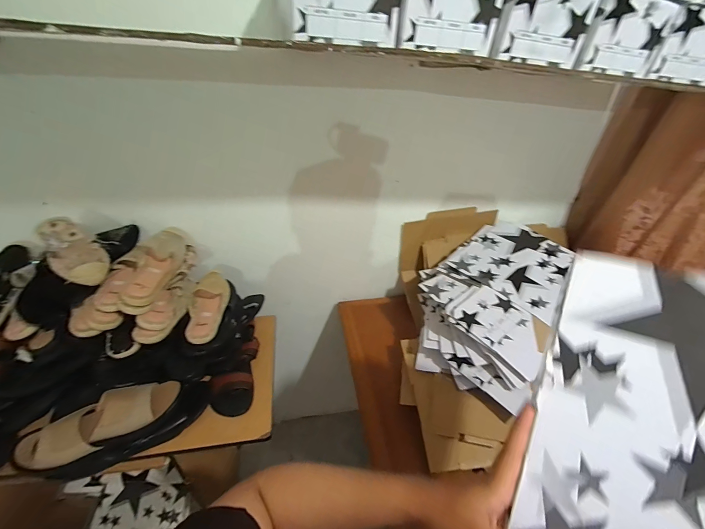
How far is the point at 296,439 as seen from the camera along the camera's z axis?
1.348 metres

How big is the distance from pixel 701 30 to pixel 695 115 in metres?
0.281

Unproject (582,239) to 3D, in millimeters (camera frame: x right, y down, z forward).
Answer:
(735, -80, 1007)

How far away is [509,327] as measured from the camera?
2.246 ft

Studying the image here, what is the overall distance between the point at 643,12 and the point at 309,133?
24.21 inches

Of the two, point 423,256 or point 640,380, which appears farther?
point 423,256

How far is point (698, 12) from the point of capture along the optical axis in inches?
19.12

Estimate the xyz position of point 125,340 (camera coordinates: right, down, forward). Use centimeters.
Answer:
(-47.8, 16.1, 66.2)

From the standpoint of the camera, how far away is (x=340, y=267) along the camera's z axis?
3.417ft

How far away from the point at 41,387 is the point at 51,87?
28.43 inches

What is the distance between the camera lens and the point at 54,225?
2.066 ft

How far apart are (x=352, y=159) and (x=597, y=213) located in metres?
0.756

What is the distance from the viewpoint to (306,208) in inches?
35.22

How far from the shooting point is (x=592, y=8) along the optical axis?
461 millimetres

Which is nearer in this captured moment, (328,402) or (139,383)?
(139,383)

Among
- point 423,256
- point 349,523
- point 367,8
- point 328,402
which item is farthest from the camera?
point 328,402

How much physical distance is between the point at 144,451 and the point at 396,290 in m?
0.795

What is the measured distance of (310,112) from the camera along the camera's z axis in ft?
2.376

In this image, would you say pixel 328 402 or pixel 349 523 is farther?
pixel 328 402

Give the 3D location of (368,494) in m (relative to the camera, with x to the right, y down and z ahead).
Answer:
(0.016, 0.230, 0.314)

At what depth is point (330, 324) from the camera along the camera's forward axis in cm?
168.2

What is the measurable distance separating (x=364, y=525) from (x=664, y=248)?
0.954 meters

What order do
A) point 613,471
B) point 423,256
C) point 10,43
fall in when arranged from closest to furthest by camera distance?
point 613,471, point 10,43, point 423,256
